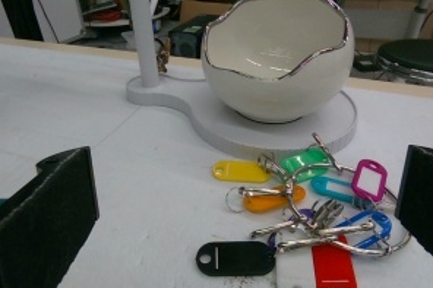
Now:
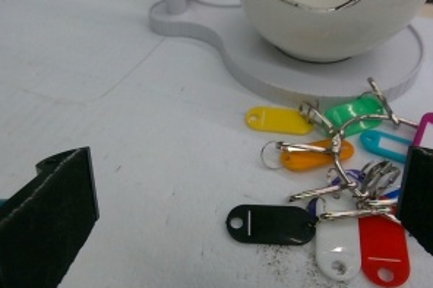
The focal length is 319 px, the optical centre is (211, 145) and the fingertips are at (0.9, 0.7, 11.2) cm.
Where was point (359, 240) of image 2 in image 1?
[313, 266]
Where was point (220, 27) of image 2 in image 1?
[188, 96]
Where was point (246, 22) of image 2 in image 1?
[210, 92]
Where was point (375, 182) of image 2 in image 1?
[323, 216]
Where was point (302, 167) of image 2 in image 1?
[262, 208]
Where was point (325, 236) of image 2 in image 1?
[284, 264]
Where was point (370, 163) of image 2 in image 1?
[318, 200]
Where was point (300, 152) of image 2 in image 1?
[260, 196]
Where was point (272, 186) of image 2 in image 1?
[237, 226]
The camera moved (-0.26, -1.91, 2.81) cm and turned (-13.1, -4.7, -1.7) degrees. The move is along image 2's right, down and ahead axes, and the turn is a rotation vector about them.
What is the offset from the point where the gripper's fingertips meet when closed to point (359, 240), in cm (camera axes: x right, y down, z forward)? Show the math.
Match in image 1: (313, 266)
Lens distortion: small
Corrected for the turn = (313, 266) rotated by (13.1, 4.7, 1.7) degrees = (333, 193)
Shift in y = 193 - 240 = -47 px
Pixels from centre = 193 - 145 = 48 px
Depth = (focal length · move down - pixels from centre · move ahead) / shift = (319 · (-1.91) - 48 · 2.81) / (-47) = (-609.29 - 134.88) / (-47) = -744.17 / (-47) = 15.8 cm
Right of the camera = (x - centre x) · depth / focal length = (359 - 211) · 15.8 / 319 = 7.3 cm
Down from the camera = (y - centre y) · depth / focal length = (240 - 145) · 15.8 / 319 = 4.7 cm
Offset = (right, down, depth) - fingertips = (7.3, 4.7, 15.8) - (0.9, 0.7, 11.2) = (6.4, 4.0, 4.6) cm
Would closing now pinch that exact spot? no
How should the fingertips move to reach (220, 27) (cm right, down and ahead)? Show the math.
Match in image 1: (188, 96)
Lens distortion: small, but the point shifts too little to triangulate reliably
Depth by eye ≈ 29.2 cm
Right of the camera = (x - centre x) · depth / focal length = (220 - 211) · 29.2 / 319 = 0.8 cm
Down from the camera = (y - centre y) · depth / focal length = (27 - 145) · 29.2 / 319 = -10.8 cm
Offset = (right, down, depth) - fingertips = (0.8, -10.8, 29.2) - (0.9, 0.7, 11.2) = (-0.1, -11.5, 18.0) cm
Would closing now pinch that exact spot? no
